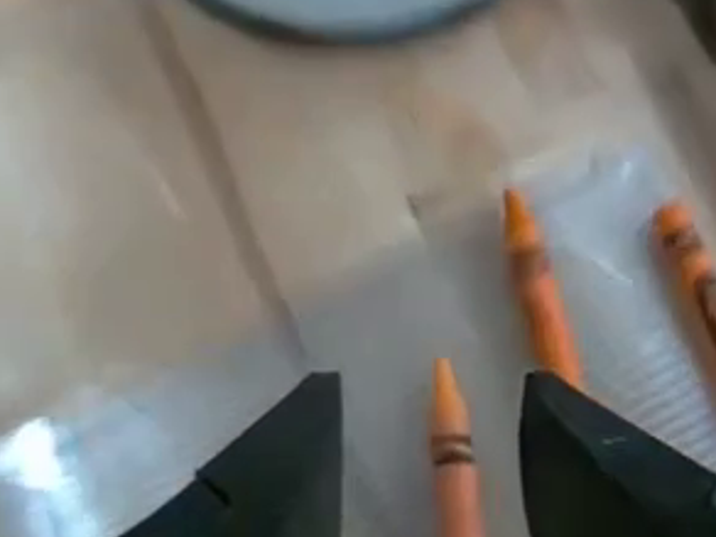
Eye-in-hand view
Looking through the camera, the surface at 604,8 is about 224 millimeters away.
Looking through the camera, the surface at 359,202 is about 204 millimeters away.
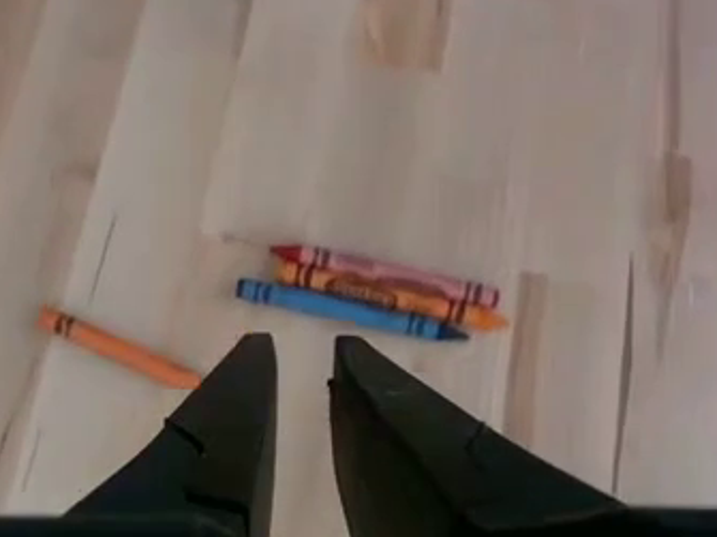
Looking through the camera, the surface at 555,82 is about 317 millimeters away.
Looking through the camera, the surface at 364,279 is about 276 millimeters away.
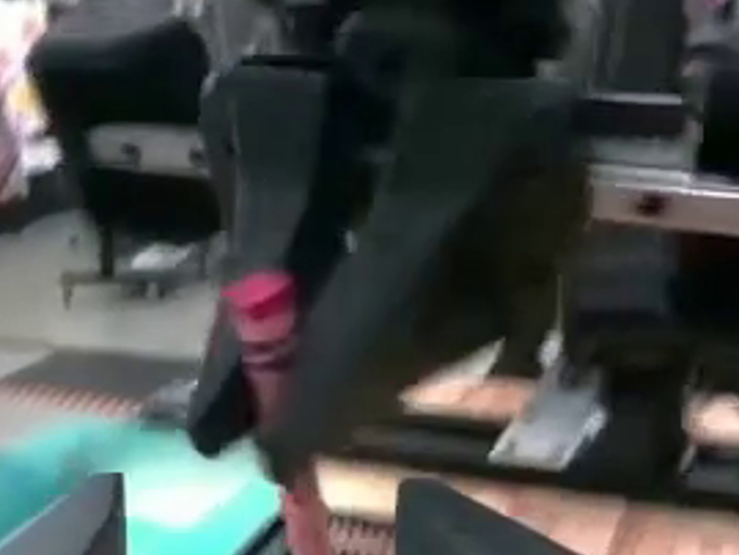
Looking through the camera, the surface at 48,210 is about 6082 millimeters away.
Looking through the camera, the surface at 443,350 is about 177 millimeters away.
